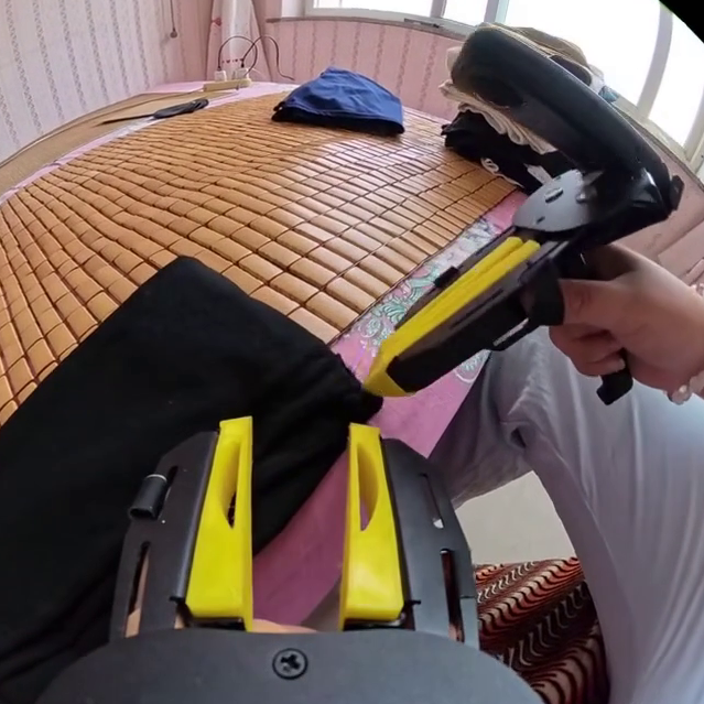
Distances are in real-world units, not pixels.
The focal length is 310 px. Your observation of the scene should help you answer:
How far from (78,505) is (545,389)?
399mm

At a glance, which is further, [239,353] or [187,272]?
[187,272]

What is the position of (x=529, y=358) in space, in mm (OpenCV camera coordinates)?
(191, -1, 311)

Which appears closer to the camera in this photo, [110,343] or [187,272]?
[110,343]

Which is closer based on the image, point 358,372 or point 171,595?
point 171,595

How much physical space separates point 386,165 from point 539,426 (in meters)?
0.476

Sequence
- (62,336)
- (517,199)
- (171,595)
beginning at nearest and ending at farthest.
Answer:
1. (171,595)
2. (62,336)
3. (517,199)

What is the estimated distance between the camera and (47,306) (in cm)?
23.7

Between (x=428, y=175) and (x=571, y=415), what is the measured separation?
1.506 feet

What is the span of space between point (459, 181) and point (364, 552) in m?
0.634

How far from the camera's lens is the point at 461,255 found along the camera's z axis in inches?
14.88

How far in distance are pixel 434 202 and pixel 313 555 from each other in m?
0.481

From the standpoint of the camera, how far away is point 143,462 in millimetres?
144

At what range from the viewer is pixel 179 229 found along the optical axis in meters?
0.326

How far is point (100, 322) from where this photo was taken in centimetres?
23.1

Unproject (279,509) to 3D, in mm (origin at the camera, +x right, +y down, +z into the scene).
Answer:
(-42, 94, 166)

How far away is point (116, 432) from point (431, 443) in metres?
0.241

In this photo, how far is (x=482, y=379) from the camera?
375mm

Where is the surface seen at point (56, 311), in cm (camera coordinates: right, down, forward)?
(-30.5, -6.4, 23.5)

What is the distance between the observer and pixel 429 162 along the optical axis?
57.2cm

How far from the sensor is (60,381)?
0.549 feet

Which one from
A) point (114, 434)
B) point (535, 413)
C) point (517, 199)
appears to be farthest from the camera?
point (517, 199)

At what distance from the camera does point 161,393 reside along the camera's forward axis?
17.2 cm
